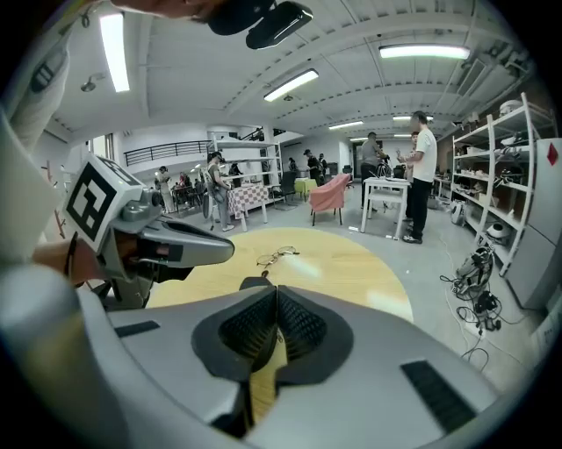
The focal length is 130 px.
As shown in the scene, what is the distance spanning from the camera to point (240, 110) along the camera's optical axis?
9.581 ft

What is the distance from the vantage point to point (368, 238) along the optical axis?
167.7cm

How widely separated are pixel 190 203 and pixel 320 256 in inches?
207.64

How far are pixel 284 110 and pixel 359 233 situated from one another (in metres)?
3.959

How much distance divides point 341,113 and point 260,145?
300.7 cm

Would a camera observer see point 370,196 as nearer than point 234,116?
Yes

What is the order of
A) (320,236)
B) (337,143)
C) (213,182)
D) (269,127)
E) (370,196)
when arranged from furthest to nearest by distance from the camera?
1. (337,143)
2. (269,127)
3. (213,182)
4. (370,196)
5. (320,236)

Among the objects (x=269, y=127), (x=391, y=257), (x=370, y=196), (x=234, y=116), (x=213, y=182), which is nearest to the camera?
(x=391, y=257)

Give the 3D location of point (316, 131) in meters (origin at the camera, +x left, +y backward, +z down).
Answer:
(-1.651, -5.029, -4.043)

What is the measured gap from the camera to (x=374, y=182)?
1.481 meters

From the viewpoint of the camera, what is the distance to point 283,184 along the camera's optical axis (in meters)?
3.135

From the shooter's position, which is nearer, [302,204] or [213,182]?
[213,182]

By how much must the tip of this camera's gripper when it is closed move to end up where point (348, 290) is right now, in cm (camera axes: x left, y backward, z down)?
(-14.7, -12.4, 8.7)

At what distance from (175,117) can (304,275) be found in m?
4.230

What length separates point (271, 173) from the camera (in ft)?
12.265

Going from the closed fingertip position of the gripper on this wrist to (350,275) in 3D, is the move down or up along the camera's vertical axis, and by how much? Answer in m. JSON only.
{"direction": "down", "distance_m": 0.070}

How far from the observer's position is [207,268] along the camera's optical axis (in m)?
0.343

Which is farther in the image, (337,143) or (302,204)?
(337,143)

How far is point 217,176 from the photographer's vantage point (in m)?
2.011

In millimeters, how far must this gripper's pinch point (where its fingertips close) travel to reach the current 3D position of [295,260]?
254

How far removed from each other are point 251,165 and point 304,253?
5963 millimetres

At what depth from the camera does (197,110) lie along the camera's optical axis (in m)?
2.330

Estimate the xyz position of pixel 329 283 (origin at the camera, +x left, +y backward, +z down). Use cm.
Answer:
(-10.8, -25.7, 13.3)

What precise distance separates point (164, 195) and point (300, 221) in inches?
171.35

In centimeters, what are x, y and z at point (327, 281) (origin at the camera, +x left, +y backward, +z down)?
(-10.6, -26.2, 13.1)

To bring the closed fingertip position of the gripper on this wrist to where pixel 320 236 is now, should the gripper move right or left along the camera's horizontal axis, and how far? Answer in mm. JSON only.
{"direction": "right", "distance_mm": 152}

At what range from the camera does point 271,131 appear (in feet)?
12.863
